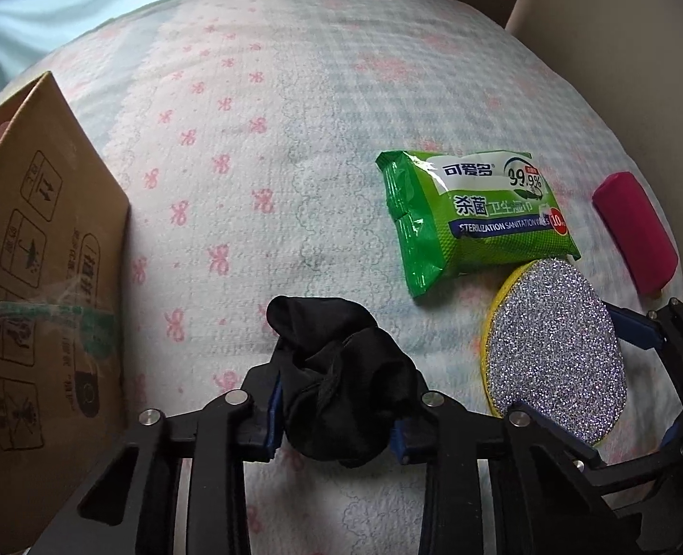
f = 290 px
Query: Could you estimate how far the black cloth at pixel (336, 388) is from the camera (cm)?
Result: Around 8.6 centimeters.
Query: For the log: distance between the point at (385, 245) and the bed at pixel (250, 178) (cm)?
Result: Somewhere around 8.1 centimeters.
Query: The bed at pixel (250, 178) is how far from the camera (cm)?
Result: That's 14.9 centimeters.
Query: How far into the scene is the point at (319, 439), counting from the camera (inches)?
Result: I'd estimate 3.3 inches.
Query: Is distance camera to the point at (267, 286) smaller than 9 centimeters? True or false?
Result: False.
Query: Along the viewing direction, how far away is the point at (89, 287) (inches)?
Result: Estimated at 3.7 inches.
